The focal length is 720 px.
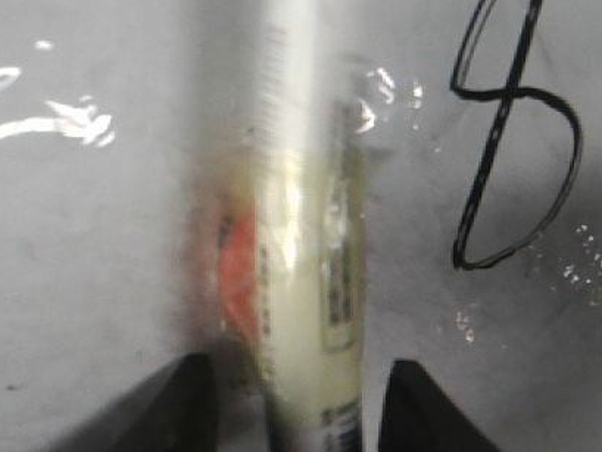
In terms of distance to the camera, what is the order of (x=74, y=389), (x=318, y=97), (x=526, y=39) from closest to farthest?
1. (x=318, y=97)
2. (x=74, y=389)
3. (x=526, y=39)

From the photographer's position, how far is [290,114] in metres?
0.091

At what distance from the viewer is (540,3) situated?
162 mm

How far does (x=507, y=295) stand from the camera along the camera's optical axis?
0.577ft

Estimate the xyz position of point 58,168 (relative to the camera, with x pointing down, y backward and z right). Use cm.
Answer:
(-0.8, -10.3, -3.5)

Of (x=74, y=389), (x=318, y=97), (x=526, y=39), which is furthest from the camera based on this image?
(x=526, y=39)

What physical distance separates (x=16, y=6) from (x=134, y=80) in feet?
0.061

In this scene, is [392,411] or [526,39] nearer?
[392,411]

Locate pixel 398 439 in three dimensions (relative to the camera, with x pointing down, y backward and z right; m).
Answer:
(0.026, -0.089, 0.012)

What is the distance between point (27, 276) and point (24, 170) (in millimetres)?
15

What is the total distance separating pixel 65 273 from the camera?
10.7cm

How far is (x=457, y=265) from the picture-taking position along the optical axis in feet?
0.533

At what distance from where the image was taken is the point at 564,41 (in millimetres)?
169

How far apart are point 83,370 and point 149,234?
23 mm

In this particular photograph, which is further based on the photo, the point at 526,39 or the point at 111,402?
the point at 526,39

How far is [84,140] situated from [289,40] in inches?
1.41

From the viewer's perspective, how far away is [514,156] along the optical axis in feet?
0.549

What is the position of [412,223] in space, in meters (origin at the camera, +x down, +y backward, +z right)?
(-0.001, -0.151, 0.023)

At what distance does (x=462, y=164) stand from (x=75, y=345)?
8.9 centimetres

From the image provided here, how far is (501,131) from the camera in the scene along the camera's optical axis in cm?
16.3

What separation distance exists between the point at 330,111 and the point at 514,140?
88 millimetres

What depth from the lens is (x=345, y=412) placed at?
0.317 feet
